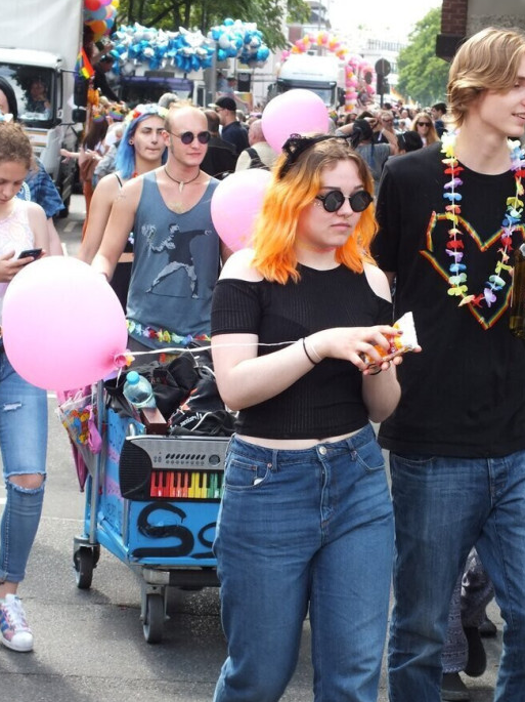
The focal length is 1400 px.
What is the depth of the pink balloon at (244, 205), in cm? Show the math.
Endpoints: (258, 168), (231, 252)
Physical size ≈ 34.2 cm
Size in the image = √((258 − 231)² + (252 − 168)²) = 88 px
Depth = focal length × physical size / size in the image = 1400 × 34.2 / 88 = 544.1 cm
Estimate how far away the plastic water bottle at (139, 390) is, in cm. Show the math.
Endpoints: (137, 372), (137, 409)
Physical size ≈ 14.4 cm
Size in the image = 409 − 372 = 37 px
Depth = focal length × physical size / size in the image = 1400 × 14.4 / 37 = 544.9 cm
